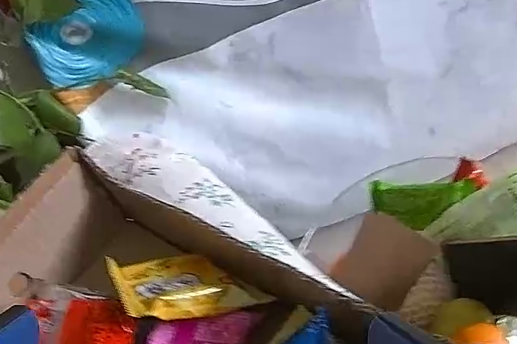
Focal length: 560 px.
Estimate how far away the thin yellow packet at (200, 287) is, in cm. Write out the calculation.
Actual size ≈ 7.4 cm
Edges: (116, 289), (249, 286)
Size in pixels = √((249 − 116)² + (289 − 286)²) = 133 px
Distance = focal length × actual size ÷ size in pixels = 560 × 7.4 ÷ 133 = 31.2 cm
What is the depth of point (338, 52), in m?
0.53
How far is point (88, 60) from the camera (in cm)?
49.6
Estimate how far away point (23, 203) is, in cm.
36.8
